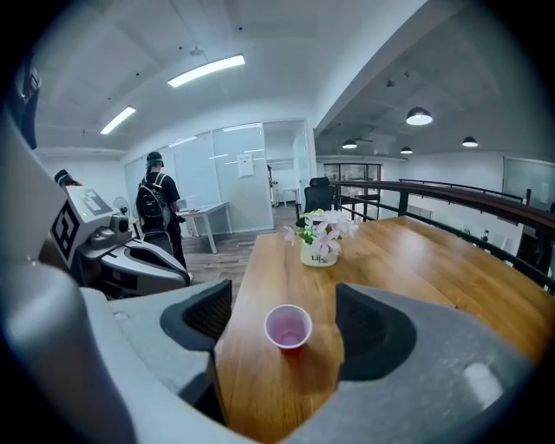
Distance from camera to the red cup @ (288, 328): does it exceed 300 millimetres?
no
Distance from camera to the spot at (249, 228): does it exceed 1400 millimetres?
yes
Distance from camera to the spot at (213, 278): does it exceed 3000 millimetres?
no
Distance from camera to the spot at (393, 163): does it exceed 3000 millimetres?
yes
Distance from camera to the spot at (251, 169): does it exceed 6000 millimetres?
no
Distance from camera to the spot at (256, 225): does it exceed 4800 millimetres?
no
